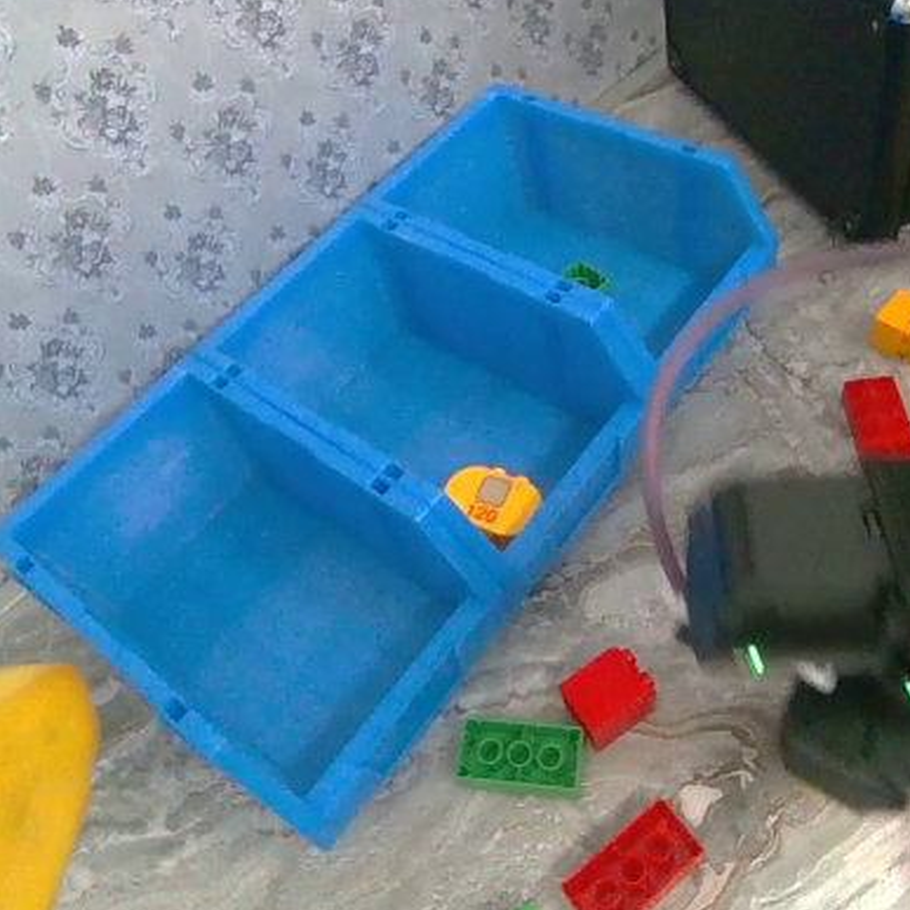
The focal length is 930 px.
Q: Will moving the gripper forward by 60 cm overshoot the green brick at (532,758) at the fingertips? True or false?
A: True.
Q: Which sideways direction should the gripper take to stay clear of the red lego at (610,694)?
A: Left.
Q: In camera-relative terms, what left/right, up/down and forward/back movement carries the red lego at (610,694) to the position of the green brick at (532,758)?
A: 4.0 cm left, 3.1 cm down and 0.6 cm back.
